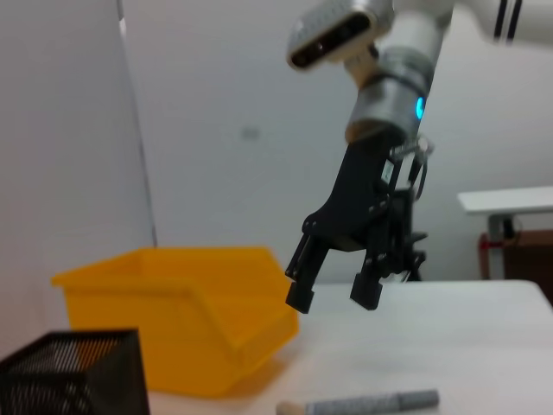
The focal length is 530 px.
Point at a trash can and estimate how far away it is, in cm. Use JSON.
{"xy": [174, 303], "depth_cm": 47.7}
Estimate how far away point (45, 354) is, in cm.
38.2
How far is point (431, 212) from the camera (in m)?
2.65
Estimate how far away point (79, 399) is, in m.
0.31
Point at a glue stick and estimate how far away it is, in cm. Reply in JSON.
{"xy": [371, 403], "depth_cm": 43.3}
